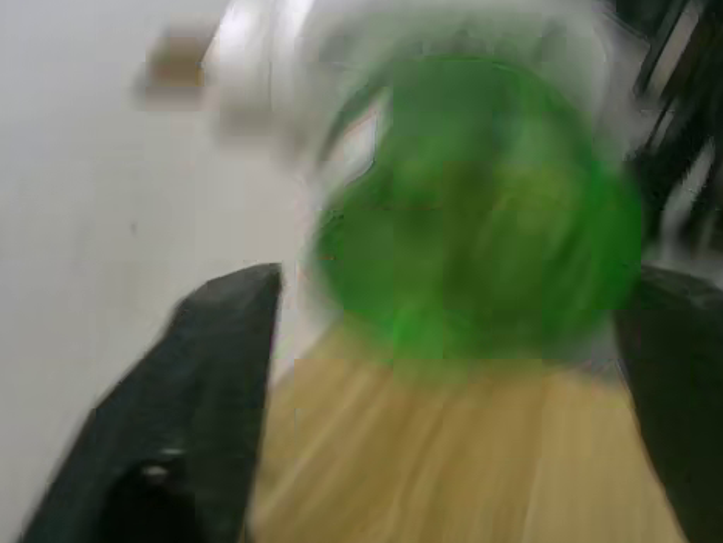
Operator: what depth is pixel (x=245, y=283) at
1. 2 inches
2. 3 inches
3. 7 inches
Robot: 2
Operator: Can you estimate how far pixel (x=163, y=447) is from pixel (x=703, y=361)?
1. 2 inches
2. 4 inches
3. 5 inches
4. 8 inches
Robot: 1
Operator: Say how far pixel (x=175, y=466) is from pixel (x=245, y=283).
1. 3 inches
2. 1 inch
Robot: 2
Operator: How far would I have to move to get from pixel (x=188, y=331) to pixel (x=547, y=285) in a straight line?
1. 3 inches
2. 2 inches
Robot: 2
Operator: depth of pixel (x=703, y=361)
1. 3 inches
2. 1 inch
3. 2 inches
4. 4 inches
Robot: 1
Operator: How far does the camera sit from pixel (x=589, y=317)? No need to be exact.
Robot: 3 inches
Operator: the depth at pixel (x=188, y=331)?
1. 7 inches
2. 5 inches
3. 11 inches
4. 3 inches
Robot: 4
